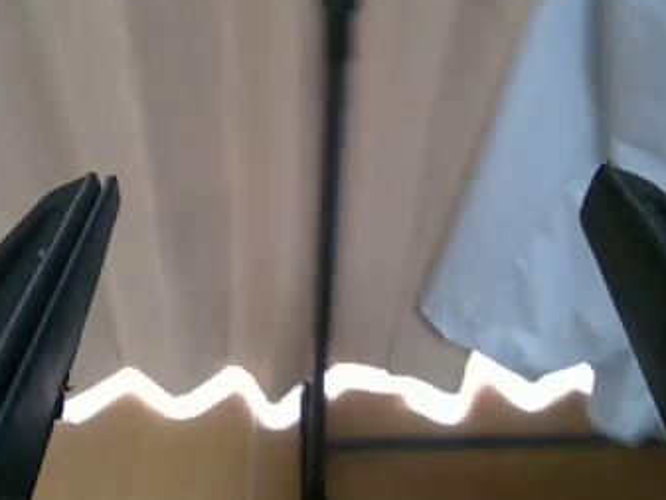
Input: Now find how far the surface at [556, 439] is from the surface at [113, 297]. No need to be exact. Reply in plain English.
Output: Somewhere around 784 millimeters.
Input: Tell me the distance between the camera and the surface at [194, 376]. No need to be exact. Reply in plain English.
Output: Its depth is about 1171 millimeters.
Input: What is the distance between the camera and the surface at [113, 297]? No need to be exact. Reply in plain English.
Output: It's about 1033 millimeters away.
